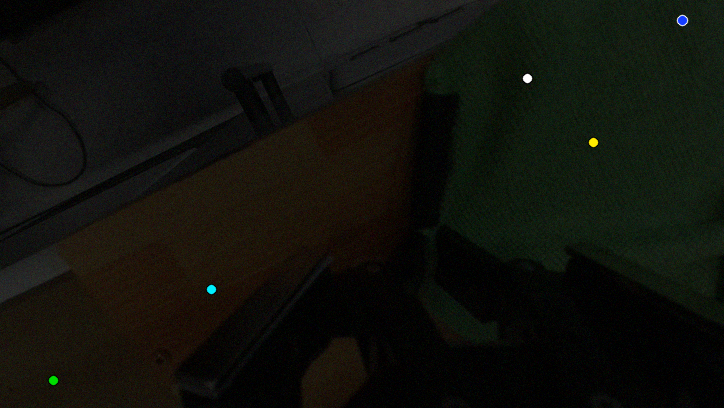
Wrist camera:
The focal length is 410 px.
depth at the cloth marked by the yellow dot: 155 mm
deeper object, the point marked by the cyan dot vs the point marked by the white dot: the point marked by the cyan dot
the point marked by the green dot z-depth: 295 mm
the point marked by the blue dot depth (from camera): 137 mm
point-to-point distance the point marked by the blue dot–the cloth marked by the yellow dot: 46 mm
